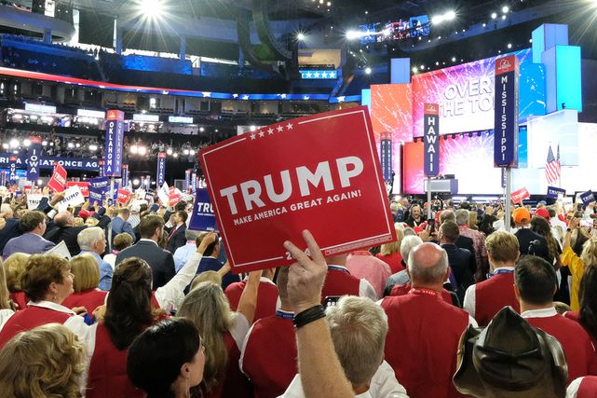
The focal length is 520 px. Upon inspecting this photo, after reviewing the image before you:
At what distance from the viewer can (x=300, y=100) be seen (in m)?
43.1

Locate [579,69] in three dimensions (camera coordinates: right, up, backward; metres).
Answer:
(11.86, 5.44, -20.18)

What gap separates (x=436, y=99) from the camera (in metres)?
27.4

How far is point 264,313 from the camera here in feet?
11.6

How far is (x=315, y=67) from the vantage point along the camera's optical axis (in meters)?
41.2

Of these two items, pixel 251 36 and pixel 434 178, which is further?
pixel 251 36

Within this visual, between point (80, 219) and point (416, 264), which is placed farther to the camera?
point (80, 219)

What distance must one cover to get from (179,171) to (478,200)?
28.4m

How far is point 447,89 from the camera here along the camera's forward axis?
26602mm

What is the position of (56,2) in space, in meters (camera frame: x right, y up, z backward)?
(-14.98, 12.47, -34.49)

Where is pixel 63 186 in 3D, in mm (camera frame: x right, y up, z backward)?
(-5171, 319, -12614)

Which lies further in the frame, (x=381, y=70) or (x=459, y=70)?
(x=381, y=70)

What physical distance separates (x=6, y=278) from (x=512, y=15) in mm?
26333

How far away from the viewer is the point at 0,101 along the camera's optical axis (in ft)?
122

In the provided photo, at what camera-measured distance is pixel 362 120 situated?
69.4 inches

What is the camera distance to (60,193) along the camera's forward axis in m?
12.4

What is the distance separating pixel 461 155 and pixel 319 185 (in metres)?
25.4

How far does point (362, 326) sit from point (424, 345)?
1.32m

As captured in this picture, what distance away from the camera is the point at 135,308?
297 centimetres

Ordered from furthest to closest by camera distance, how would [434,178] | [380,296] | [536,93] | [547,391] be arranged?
[536,93]
[434,178]
[380,296]
[547,391]

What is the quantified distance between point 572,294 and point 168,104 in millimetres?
44063

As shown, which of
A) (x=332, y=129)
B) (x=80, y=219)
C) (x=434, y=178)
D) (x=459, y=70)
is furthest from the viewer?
(x=459, y=70)

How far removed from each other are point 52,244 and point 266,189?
5.31 metres
